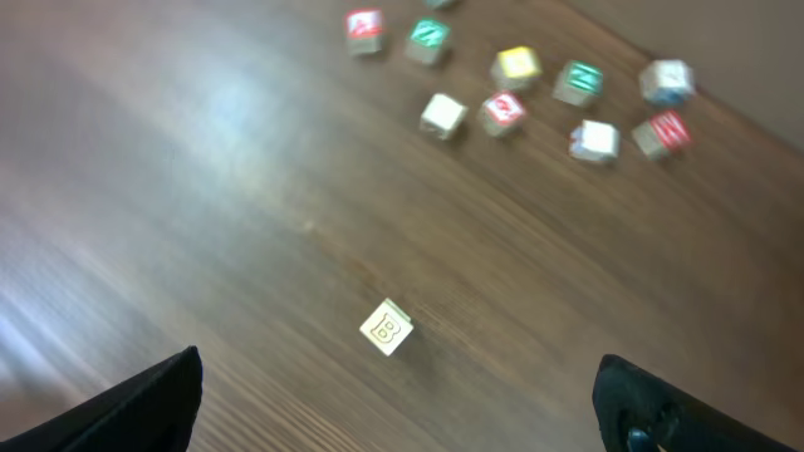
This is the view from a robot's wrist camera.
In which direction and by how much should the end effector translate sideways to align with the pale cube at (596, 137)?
right: 19.5 cm

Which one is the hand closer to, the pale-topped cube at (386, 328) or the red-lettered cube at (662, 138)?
the pale-topped cube

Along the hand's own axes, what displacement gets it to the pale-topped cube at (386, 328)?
left: 1.3 cm, down: 17.6 cm, forward: 23.6 cm

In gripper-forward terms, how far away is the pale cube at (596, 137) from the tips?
33.5 cm

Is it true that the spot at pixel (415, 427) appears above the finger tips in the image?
no

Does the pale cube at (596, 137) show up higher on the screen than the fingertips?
yes

